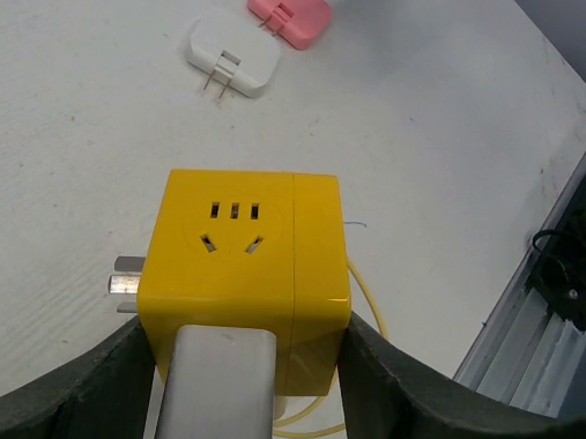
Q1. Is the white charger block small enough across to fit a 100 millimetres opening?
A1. Yes

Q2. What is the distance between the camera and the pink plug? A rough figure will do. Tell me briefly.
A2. 371 millimetres.

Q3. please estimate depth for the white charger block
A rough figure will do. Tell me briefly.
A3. Depth: 333 millimetres.

